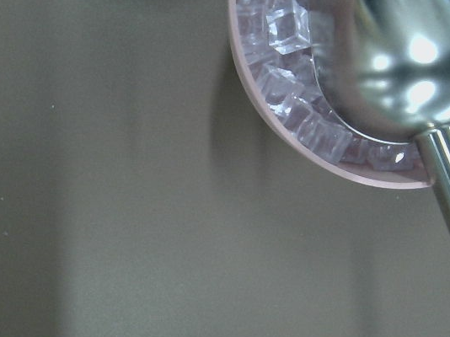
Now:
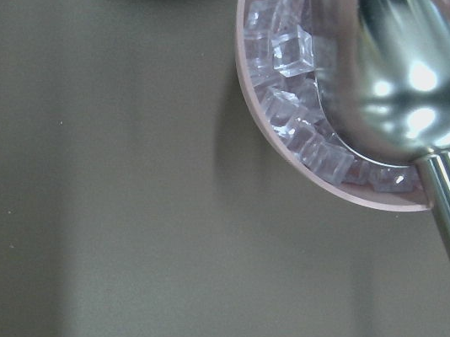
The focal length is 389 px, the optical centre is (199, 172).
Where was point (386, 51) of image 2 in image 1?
[384, 24]
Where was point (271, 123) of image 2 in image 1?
[267, 101]
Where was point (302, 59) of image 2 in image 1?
[297, 34]
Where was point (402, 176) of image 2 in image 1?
[402, 154]
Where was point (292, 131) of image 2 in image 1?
[289, 109]
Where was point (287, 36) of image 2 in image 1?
[283, 12]
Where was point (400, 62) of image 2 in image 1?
[399, 35]
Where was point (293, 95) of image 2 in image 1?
[289, 72]
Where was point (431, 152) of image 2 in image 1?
[432, 127]
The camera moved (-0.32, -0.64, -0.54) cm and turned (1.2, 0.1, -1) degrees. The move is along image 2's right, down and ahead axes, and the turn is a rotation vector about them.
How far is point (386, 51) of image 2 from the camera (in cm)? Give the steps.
In image 1: (384, 24)
Lens distortion: small
Corrected for the turn = (384, 24) rotated by (-1.2, -0.1, 1) degrees = (384, 37)
Disparity in y = 37 − 51 = -14 px
Pixels from centre = 37 − 172 = -135 px
Depth = (focal length × move down − pixels from centre × move ahead) ÷ disparity = (389 × (-0.64) − (-135) × (-0.54)) ÷ (-14) = (-248.96 − 72.9) ÷ (-14) = -321.86 ÷ (-14) = 23.0 cm
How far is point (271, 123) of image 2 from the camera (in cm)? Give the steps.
In image 1: (267, 101)
Lens distortion: small
Corrected for the turn = (267, 101) rotated by (-1.2, -0.1, 1) degrees = (267, 111)
Disparity in y = 111 − 123 = -12 px
Pixels from centre = 111 − 172 = -61 px
Depth = (focal length × move down − pixels from centre × move ahead) ÷ disparity = (389 × (-0.64) − (-61) × (-0.54)) ÷ (-12) = (-248.96 − 32.94) ÷ (-12) = -281.9 ÷ (-12) = 23.5 cm
